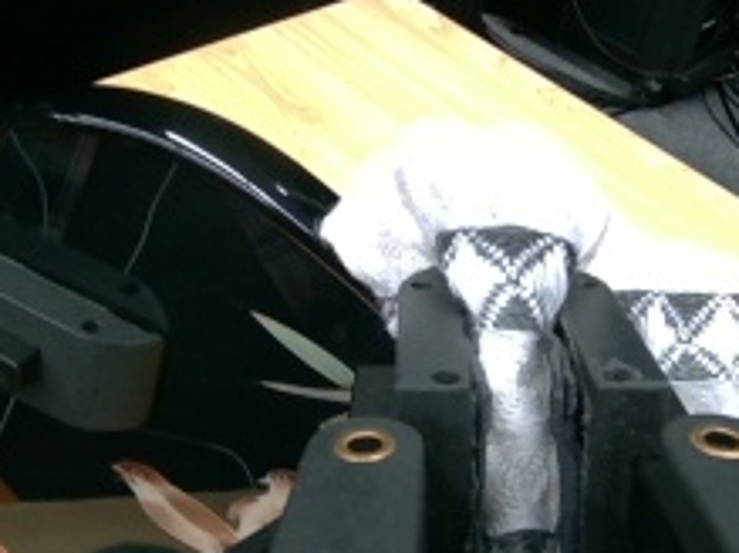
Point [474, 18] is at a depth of 1647 mm.
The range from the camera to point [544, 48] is 1721 mm.
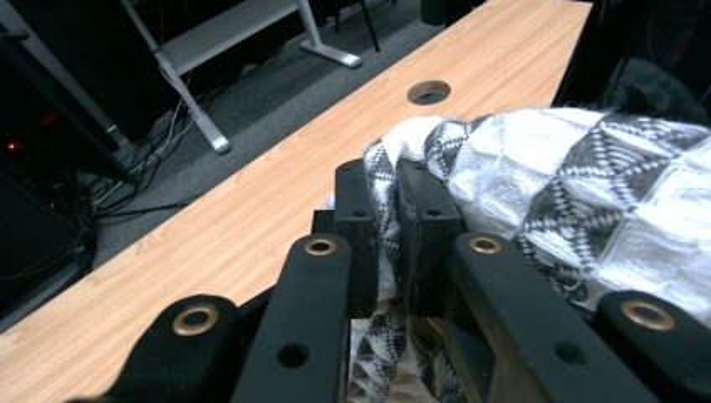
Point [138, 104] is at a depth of 1831 mm.
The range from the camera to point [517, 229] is 87 mm.
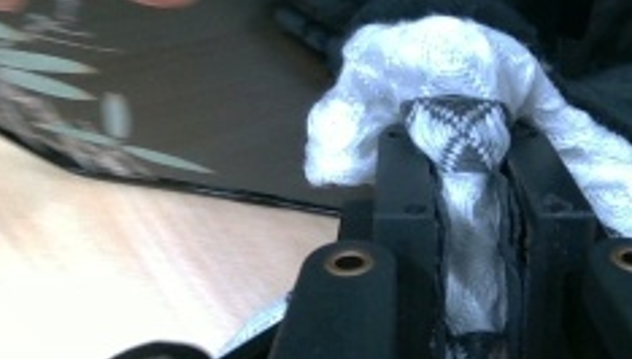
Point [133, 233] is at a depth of 162 mm.
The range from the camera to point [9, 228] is 167 mm.
